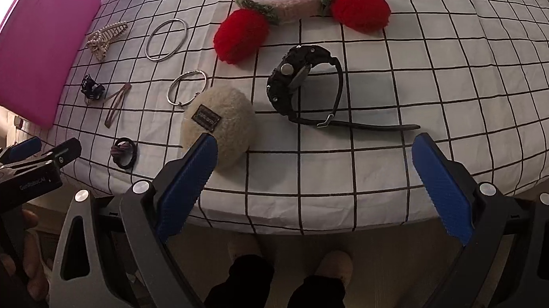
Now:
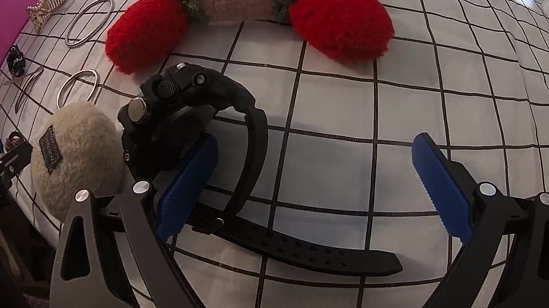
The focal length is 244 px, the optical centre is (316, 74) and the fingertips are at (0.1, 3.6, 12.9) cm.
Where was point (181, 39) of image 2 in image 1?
[266, 36]
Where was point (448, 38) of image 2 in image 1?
[425, 7]
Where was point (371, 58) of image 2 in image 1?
[381, 28]
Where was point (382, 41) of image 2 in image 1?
[386, 17]
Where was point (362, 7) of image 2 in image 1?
[373, 0]
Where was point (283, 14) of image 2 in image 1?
[326, 10]
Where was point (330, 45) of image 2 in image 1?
[359, 24]
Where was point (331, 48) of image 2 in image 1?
[360, 26]
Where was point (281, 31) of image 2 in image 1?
[325, 21]
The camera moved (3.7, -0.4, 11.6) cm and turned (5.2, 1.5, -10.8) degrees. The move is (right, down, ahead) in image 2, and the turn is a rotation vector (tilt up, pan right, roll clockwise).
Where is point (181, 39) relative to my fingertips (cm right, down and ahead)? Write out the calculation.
Match in image 1: (266, 36)
Lens distortion: too large to triangulate
Depth by eye: about 14.6 cm
Right of the camera: about -9.1 cm
Down from the camera: about -2.4 cm
From the fingertips = (right, down, depth) - fingertips = (-9.1, -2.4, 14.6) - (0.1, 3.6, 12.9) = (-9.2, -6.0, 1.7) cm
If I closed now, would that point be between the fingertips? no
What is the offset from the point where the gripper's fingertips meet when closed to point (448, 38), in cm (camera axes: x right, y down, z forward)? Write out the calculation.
Match in image 1: (425, 7)
Lens distortion: too large to triangulate
Depth by eye: about 17.2 cm
Right of the camera: about 10.5 cm
Down from the camera: about -2.8 cm
From the fingertips = (right, down, depth) - fingertips = (10.5, -2.8, 17.2) - (0.1, 3.6, 12.9) = (10.4, -6.4, 4.3) cm
If I closed now, would that point be between the fingertips? no
